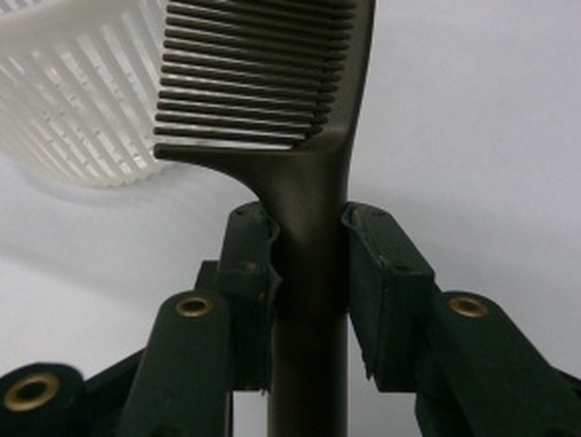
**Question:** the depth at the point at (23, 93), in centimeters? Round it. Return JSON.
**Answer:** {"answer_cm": 14}

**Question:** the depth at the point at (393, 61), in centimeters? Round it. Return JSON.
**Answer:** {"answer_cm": 22}

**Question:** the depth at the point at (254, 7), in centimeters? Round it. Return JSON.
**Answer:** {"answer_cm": 8}

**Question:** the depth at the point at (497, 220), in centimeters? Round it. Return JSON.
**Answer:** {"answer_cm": 17}

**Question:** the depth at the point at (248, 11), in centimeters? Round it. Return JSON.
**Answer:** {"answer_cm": 8}

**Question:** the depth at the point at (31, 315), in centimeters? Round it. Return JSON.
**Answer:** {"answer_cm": 18}

